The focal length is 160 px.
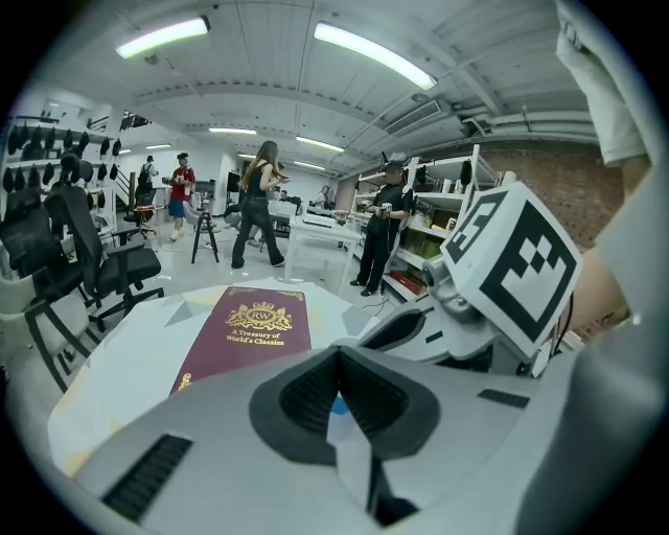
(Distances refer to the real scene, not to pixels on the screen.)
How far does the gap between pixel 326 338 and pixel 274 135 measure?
16.446ft

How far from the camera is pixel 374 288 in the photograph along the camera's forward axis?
2.024 meters

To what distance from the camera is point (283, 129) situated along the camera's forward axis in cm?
318.2

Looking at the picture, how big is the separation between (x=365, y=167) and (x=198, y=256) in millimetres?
4697

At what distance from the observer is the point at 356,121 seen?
7.888 ft

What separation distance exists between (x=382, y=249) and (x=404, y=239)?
673mm

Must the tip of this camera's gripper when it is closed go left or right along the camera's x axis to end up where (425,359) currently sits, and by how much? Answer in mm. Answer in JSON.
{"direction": "right", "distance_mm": 47}

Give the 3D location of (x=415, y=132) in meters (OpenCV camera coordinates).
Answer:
(1.342, -2.208, 1.912)

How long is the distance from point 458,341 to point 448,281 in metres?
0.044

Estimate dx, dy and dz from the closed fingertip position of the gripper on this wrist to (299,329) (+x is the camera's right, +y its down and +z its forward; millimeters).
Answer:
(-57, 37, 106)

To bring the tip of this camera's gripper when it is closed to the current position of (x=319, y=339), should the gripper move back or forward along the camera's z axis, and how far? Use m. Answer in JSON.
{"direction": "forward", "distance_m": 0.158}

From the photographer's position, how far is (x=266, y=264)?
2214 mm

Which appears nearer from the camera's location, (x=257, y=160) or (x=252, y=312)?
(x=252, y=312)

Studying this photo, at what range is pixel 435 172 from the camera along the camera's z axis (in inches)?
67.51

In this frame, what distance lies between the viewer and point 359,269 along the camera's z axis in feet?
9.520

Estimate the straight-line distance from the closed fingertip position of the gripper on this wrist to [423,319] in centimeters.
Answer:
6.5

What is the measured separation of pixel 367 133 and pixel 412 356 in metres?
4.028

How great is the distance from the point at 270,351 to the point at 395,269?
8.157ft

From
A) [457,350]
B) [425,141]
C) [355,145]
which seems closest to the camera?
[457,350]

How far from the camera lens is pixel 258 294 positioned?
0.270 m

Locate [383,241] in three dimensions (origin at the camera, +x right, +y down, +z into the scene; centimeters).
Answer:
(59.1, -30.1, 179.7)

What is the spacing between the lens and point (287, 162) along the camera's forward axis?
4.520 meters

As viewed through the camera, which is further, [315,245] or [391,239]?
[391,239]

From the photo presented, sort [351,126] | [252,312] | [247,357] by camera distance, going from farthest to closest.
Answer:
[351,126] → [252,312] → [247,357]

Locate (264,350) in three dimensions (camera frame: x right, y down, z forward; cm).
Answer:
(-8.3, 10.2, 17.0)

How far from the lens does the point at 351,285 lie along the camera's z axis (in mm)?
2207
